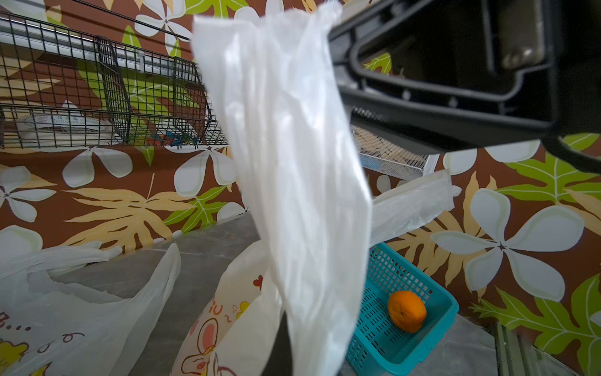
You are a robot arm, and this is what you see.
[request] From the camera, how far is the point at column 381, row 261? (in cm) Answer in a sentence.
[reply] In this image, the depth of the point at column 381, row 261 is roughly 54.8 centimetres.
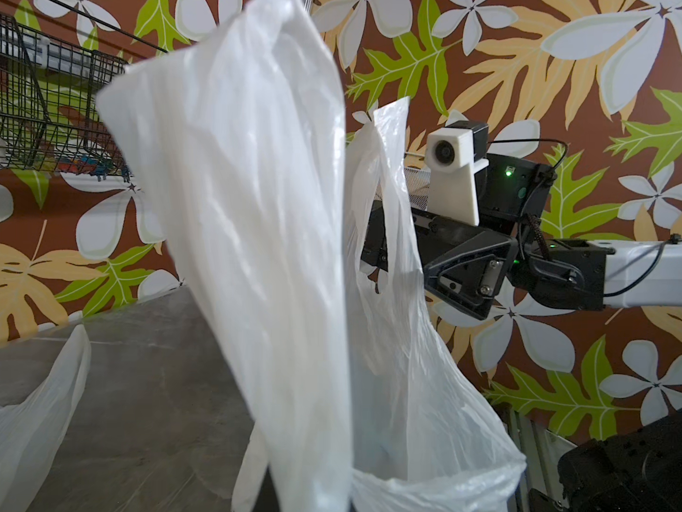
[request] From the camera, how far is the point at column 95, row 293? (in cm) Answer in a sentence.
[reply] In this image, the depth of the point at column 95, row 293 is roughly 53.5 centimetres.
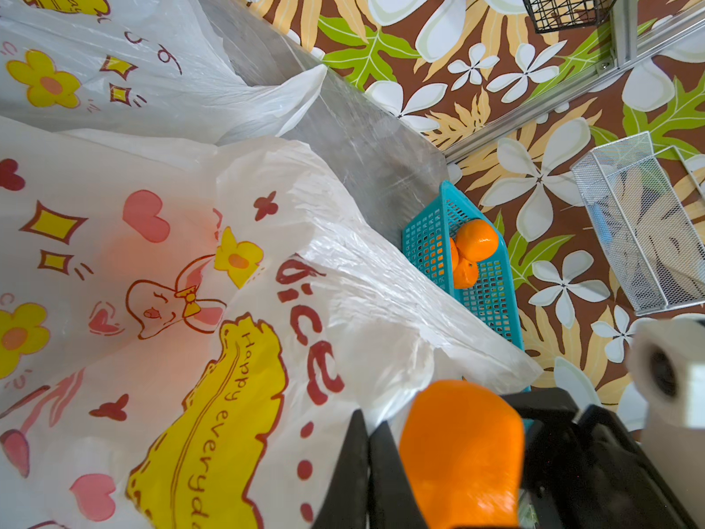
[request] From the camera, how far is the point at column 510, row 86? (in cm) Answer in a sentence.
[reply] In this image, the depth of the point at column 510, row 86 is roughly 61.7 centimetres.
